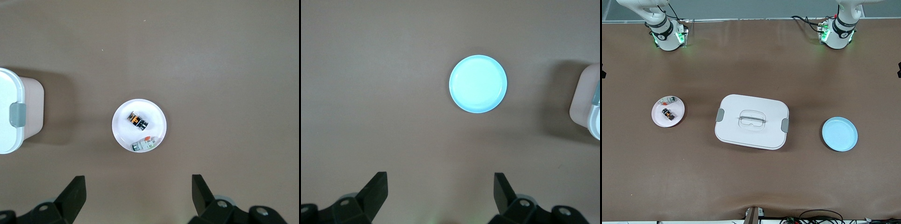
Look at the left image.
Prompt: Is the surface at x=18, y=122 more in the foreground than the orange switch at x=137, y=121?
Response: yes

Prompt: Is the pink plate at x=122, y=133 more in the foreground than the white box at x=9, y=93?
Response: no

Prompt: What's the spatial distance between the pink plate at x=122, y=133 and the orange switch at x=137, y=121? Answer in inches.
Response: 3.1 in

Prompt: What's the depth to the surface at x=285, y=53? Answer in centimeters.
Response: 57.4 cm

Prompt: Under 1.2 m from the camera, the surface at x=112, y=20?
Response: yes

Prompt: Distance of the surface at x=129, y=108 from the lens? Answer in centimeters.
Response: 61.7 cm

